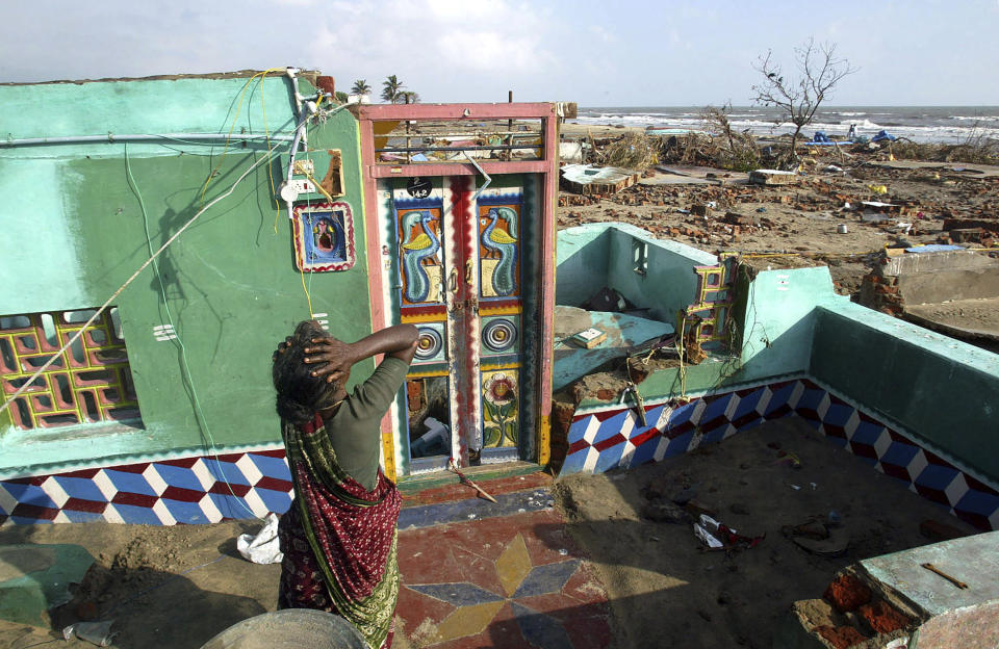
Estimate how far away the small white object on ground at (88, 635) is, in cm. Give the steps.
Edge pixels: (62, 634), (114, 634)
Actual span: about 31.4 cm
Apparent span = 114 - 62 = 52 px
Focal length: about 590 px
Depth = focal length * actual span / apparent span = 590 * 31.4 / 52 = 356.3 cm
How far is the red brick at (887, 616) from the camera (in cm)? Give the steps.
Edge pixels: (866, 603), (903, 629)
Actual span: about 18.1 cm
Apparent span = sqrt((903 - 866)^2 + (629 - 603)^2) = 45 px
Depth = focal length * actual span / apparent span = 590 * 18.1 / 45 = 237.3 cm
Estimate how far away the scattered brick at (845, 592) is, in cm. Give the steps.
Edge pixels: (835, 576), (864, 605)
Actual span: about 17.1 cm
Apparent span = sqrt((864 - 835)^2 + (605 - 576)^2) = 41 px
Depth = focal length * actual span / apparent span = 590 * 17.1 / 41 = 246.1 cm
